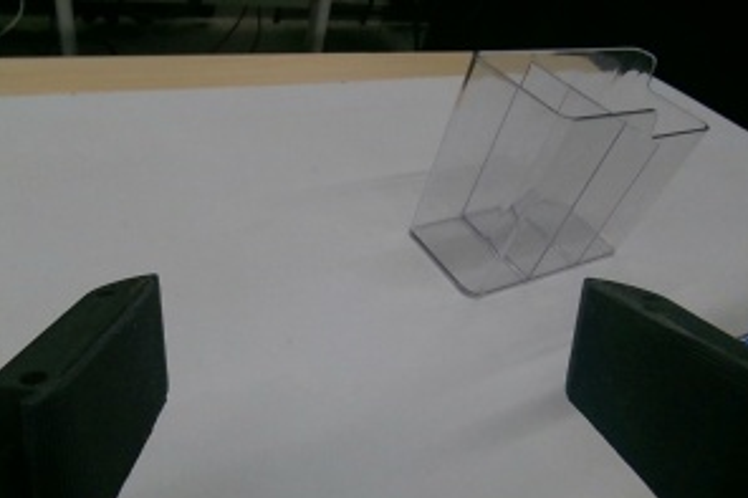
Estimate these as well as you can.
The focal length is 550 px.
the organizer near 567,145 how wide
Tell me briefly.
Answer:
To fit around the organizer near 567,145, the fingers should spread 0.155m.
